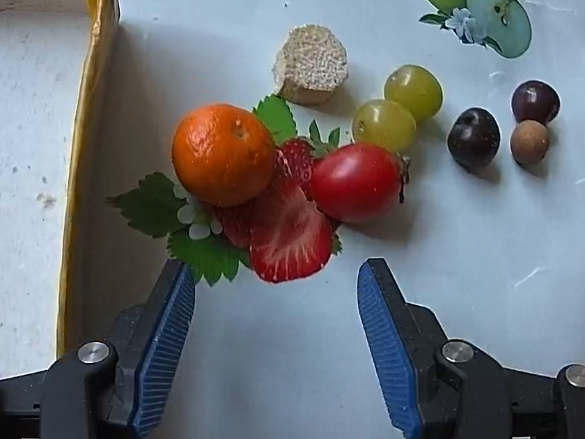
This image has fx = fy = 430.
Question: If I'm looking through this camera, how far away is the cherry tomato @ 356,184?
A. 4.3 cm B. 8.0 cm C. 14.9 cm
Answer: C

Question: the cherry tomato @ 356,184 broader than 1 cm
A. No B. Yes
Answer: B

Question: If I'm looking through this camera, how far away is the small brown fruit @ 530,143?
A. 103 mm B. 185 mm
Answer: B

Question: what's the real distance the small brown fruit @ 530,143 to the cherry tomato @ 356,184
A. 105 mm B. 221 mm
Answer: A

